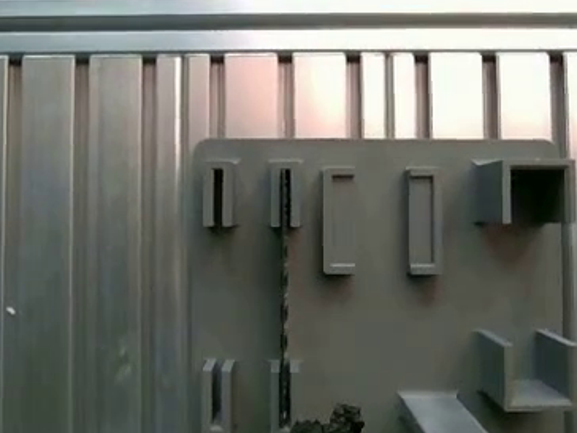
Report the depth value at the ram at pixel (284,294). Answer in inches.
The ram at pixel (284,294) sits about 13.8 in away.
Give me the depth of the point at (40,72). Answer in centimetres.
Maybe 35.9 cm.
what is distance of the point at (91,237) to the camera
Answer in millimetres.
The camera is 360 mm from the point at (91,237).
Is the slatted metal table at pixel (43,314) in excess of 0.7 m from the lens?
no
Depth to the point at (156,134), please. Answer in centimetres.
Looks like 36.1 cm.
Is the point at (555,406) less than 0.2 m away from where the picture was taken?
no
